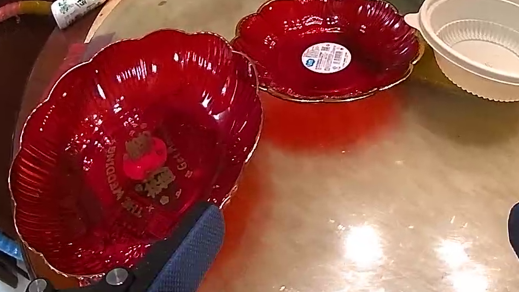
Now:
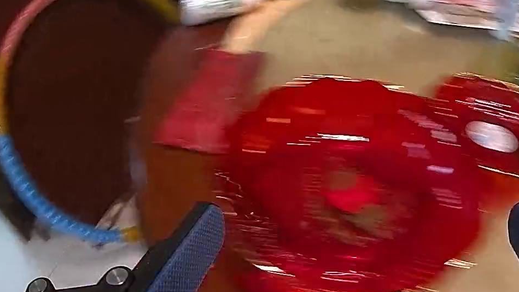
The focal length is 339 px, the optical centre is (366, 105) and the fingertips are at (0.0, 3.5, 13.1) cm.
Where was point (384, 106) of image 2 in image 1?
[169, 55]
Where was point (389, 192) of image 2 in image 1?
[175, 146]
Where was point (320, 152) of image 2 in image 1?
[115, 124]
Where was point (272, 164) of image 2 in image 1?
[76, 152]
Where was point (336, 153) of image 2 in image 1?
[126, 121]
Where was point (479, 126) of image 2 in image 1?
[313, 49]
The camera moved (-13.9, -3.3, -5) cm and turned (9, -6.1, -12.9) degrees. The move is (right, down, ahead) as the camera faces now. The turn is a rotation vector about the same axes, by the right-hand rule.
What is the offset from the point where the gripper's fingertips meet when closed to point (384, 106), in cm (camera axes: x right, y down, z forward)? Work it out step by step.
Same point in image 1: (169, 55)
Lens distortion: too large to triangulate
Depth by eye: about 30.6 cm
Right of the camera = (x - centre x) * depth / focal length = (384 - 366) * 30.6 / 339 = 1.6 cm
Down from the camera = (y - centre y) * depth / focal length = (106 - 105) * 30.6 / 339 = 0.1 cm
From the fingertips = (right, down, depth) - fingertips = (1.6, 0.1, 30.6) - (0.0, 3.5, 13.1) = (1.6, -3.4, 17.5) cm
If I closed now, would that point be between the fingertips? no
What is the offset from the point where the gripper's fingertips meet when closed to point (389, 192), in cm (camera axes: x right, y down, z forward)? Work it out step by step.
Same point in image 1: (175, 146)
Lens distortion: too large to triangulate
Depth by eye: about 27.2 cm
Right of the camera: about 1.9 cm
Down from the camera: about 7.2 cm
From the fingertips = (right, down, depth) - fingertips = (1.9, 7.2, 27.2) - (0.0, 3.5, 13.1) = (1.9, 3.7, 14.1) cm
If I closed now, would that point be between the fingertips? no
